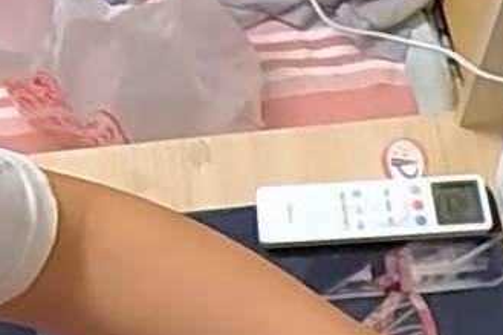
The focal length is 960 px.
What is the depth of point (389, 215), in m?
0.726
